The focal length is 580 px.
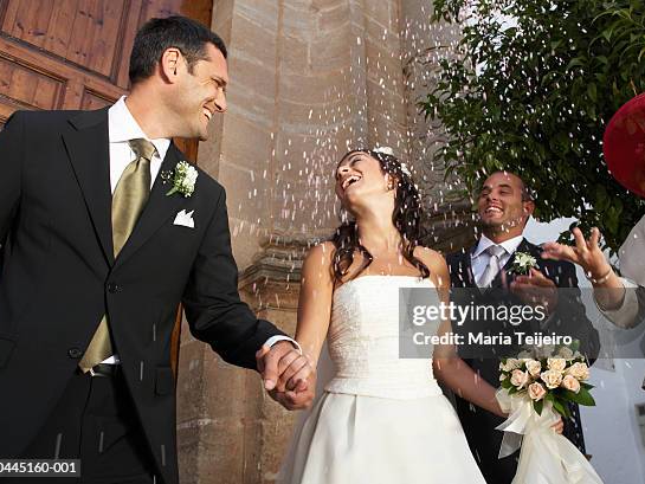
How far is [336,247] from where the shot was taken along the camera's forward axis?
105 inches

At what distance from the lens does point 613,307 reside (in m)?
2.26

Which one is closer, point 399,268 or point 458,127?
point 399,268

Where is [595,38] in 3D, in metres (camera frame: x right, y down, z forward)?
(1.36, -1.01, 2.85)

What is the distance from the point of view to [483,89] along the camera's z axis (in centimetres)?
378

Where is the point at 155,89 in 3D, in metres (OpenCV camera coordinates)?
(-0.61, -0.56, 2.13)

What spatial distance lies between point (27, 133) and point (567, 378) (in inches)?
83.4

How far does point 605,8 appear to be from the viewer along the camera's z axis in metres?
2.91

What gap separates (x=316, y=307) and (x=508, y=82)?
216 cm

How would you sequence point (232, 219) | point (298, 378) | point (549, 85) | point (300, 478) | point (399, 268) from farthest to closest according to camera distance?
1. point (232, 219)
2. point (549, 85)
3. point (399, 268)
4. point (300, 478)
5. point (298, 378)

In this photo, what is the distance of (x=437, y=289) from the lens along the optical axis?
8.84ft

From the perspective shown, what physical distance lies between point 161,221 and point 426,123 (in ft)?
12.7

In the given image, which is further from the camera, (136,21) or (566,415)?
(136,21)

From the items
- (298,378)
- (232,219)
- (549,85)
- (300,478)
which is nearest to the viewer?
(298,378)

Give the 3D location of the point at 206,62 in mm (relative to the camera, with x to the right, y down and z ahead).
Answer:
(-439, -681, 2200)

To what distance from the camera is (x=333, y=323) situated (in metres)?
2.49

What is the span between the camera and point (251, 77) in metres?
4.82

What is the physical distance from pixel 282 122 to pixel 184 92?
277 centimetres

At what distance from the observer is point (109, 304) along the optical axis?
1.61m

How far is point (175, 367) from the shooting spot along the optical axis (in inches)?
164

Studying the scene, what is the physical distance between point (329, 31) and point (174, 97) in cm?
347

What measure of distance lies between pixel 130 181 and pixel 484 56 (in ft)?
9.35
